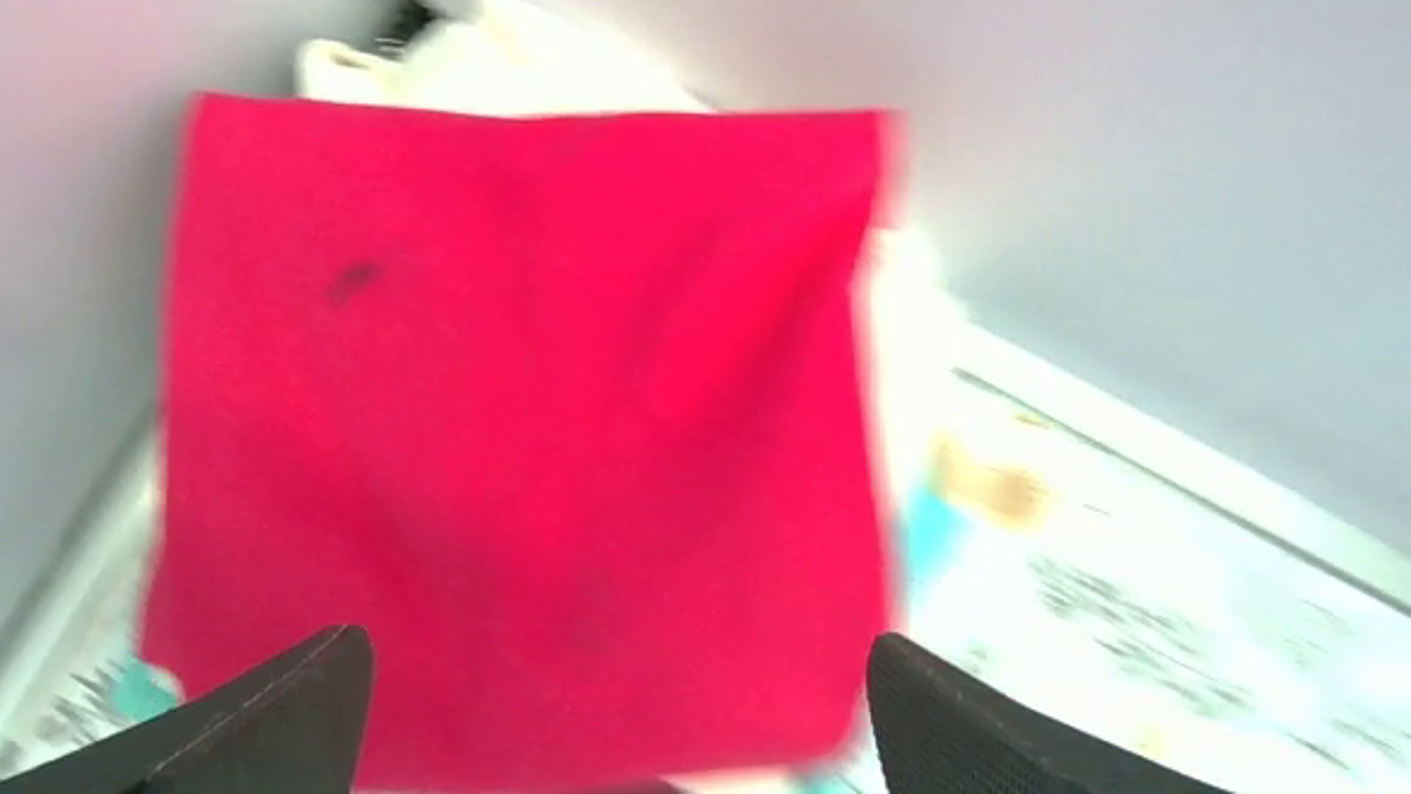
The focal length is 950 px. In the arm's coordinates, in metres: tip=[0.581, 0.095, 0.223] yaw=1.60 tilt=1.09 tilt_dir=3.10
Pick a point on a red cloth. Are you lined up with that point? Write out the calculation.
Red cloth: pixel (512, 382)
Where the gripper would land, going straight down: (562, 691)
Offset right in the image ≈ -0.017 m
Offset up in the image ≈ 0.095 m
Image right, in the arm's axes = (cos(yaw), sin(yaw)) = (cos(1.60), sin(1.60)) = (-0.029, 1.000)
Image up, in the arm's axes = (-sin(yaw), cos(yaw)) = (-1.000, -0.029)
Move = offset right × image right + offset up × image up = -0.017 × (-0.029, 1.000) + 0.095 × (-1.000, -0.029) = (-0.095, -0.020) m
Goal = tip + move = (0.581, 0.095) + (-0.095, -0.020) = (0.486, 0.075) m
Distance to move = √((-0.095)² + (-0.020)²) = 0.097 m
Lined up (within 0.02 m)? 0.097 ≥ 0.02, so no
